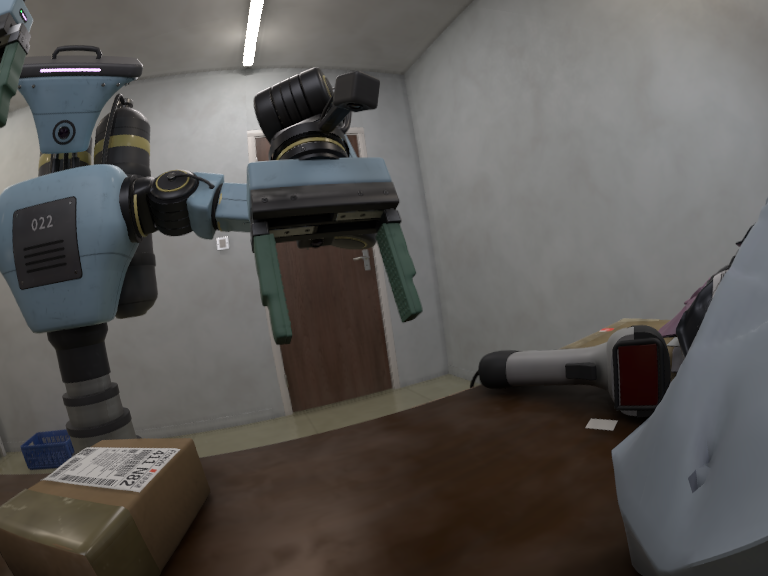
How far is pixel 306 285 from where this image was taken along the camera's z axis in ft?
8.184

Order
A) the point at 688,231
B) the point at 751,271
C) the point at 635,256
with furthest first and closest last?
1. the point at 635,256
2. the point at 688,231
3. the point at 751,271

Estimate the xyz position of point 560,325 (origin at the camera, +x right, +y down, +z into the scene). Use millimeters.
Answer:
(939, 200, 1777)

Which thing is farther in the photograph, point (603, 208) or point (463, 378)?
point (463, 378)

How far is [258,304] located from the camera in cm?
234.7

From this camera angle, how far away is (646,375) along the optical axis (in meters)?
0.201

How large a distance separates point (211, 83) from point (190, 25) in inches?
23.48

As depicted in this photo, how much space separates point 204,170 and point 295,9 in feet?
4.042

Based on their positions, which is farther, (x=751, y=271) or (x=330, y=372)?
(x=330, y=372)

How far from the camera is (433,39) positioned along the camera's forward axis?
229.2cm

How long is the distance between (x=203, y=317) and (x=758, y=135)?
9.804 feet

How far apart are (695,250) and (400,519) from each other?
4.912 ft

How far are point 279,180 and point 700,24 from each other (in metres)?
1.638

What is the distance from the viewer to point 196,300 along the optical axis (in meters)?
2.183

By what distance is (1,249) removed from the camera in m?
0.369

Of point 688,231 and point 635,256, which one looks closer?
point 688,231

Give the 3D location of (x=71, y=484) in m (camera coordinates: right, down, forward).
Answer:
(-0.169, 0.106, 0.124)

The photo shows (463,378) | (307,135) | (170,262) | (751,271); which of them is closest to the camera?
(751,271)

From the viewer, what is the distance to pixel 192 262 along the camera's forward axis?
2176mm

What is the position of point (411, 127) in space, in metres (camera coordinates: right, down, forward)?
(0.229, -1.337, 2.830)

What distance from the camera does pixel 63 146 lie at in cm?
43.2

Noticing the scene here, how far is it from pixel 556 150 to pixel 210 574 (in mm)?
1950

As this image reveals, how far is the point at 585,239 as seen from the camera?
1553 millimetres
